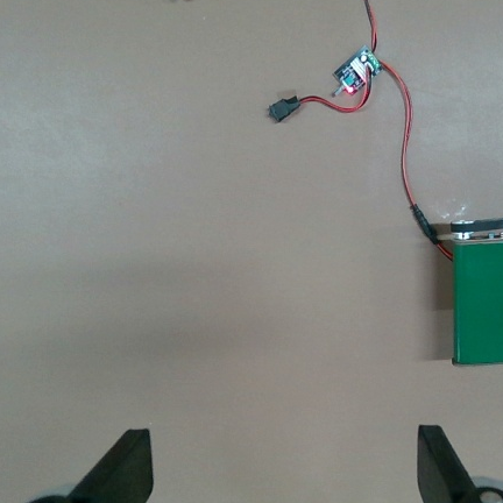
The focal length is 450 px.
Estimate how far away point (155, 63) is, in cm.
55.1
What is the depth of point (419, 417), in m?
0.65
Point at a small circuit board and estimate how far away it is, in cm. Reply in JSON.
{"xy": [352, 72], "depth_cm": 54.6}
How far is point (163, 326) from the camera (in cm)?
61.8
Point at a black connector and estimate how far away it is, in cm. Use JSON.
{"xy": [284, 107], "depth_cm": 55.0}
